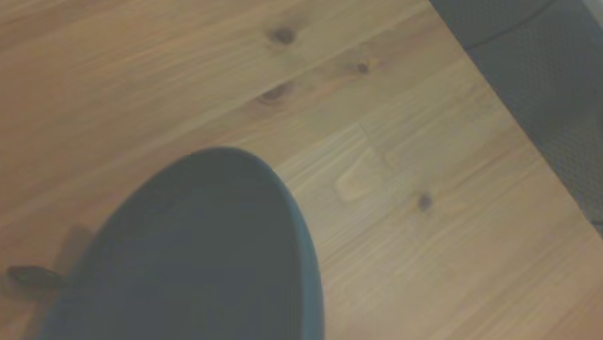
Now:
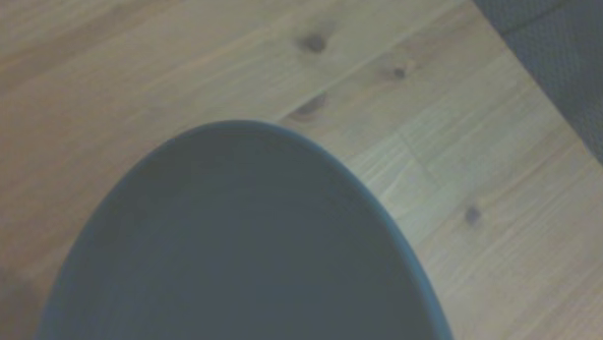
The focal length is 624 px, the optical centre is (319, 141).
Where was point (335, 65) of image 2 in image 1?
[302, 56]
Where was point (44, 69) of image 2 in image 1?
[26, 40]
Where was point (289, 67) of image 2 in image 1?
[259, 55]
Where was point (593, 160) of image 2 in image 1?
[541, 160]
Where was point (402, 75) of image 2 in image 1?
[365, 71]
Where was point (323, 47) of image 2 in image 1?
[292, 40]
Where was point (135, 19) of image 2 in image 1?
[116, 1]
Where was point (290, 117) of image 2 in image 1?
[256, 100]
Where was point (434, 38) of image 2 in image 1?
[397, 39]
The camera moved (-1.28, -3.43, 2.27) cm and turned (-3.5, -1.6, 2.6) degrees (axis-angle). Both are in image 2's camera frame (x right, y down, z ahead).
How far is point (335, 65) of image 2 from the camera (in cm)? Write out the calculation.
Match in image 1: (302, 56)
Lens distortion: small
With the camera's turn undone = (302, 56) rotated by (3.5, 1.6, -2.6) degrees = (315, 17)
Parallax in y = 17 − 65 = -48 px
Pixels from centre = 17 − 141 = -124 px
Depth = (focal length × move down − pixels from centre × move ahead) / parallax = (624 × (-3.43) − (-124) × 2.27) / (-48) = (-2140.32 − (-281.48)) / (-48) = -1858.84 / (-48) = 38.7 cm
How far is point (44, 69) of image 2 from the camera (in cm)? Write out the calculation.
Match in image 1: (26, 40)
Lens distortion: small
With the camera's turn undone = (26, 40) rotated by (3.5, 1.6, -2.6) degrees = (39, 15)
Parallax in y = 15 − 69 = -54 px
Pixels from centre = 15 − 141 = -126 px
Depth = (focal length × move down − pixels from centre × move ahead) / parallax = (624 × (-3.43) − (-126) × 2.27) / (-54) = (-2140.32 − (-286.02)) / (-54) = -1854.3 / (-54) = 34.3 cm
